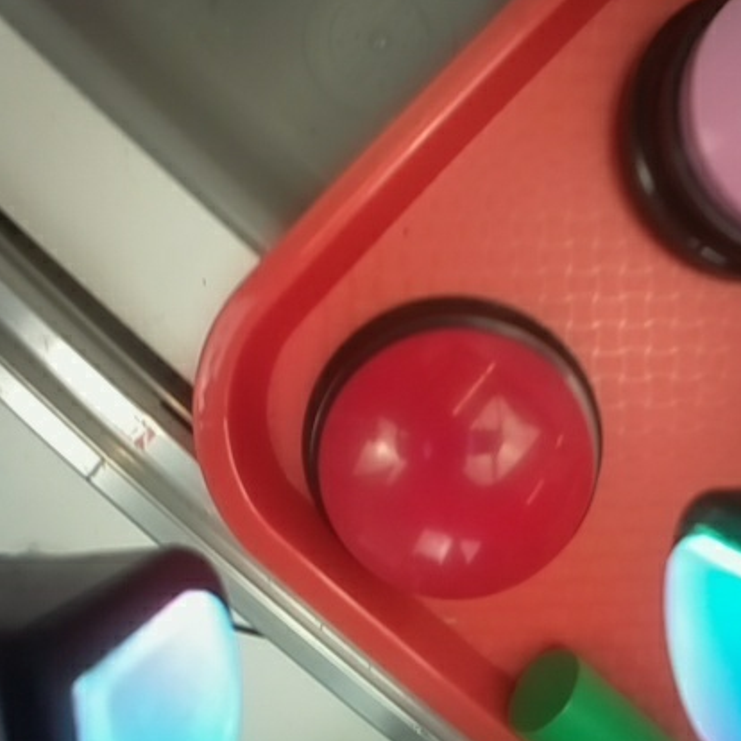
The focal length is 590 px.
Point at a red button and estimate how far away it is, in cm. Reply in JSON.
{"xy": [453, 448], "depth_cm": 13.9}
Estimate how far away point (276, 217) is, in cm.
17.2
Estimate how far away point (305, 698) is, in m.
0.191
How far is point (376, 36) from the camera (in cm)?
17.5
